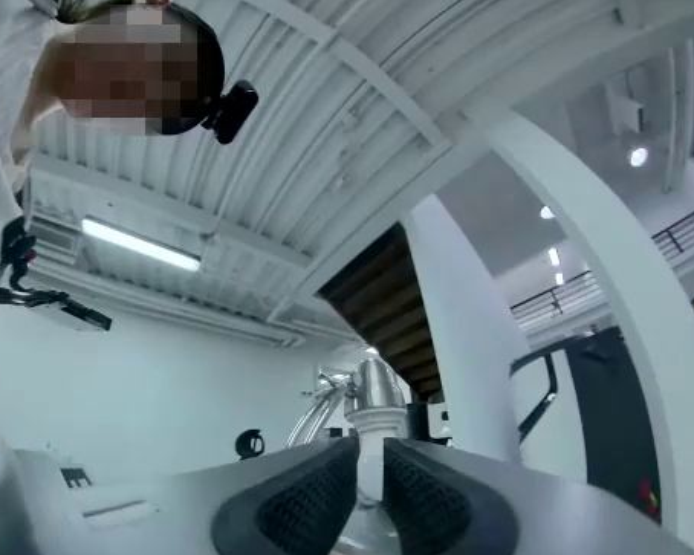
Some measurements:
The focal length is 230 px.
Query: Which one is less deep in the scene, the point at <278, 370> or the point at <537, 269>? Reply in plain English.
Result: The point at <278, 370> is closest.
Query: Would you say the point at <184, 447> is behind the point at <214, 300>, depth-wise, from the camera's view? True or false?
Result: false
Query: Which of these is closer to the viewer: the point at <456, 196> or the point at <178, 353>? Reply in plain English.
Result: Looks like the point at <178, 353>.
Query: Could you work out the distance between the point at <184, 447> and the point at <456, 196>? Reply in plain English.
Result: About 546 centimetres apart.
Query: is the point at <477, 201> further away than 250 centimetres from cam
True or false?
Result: true
